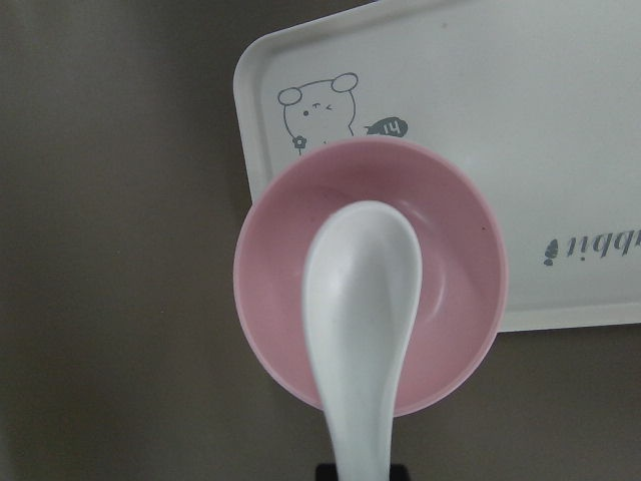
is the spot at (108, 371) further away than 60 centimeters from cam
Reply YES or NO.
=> NO
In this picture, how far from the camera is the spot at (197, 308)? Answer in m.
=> around 0.380 meters
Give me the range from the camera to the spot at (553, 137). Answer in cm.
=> around 28.5 centimeters
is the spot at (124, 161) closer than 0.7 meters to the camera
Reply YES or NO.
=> YES
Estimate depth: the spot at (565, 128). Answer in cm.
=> around 28.2 centimeters
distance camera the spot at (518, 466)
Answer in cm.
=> around 31.5 centimeters
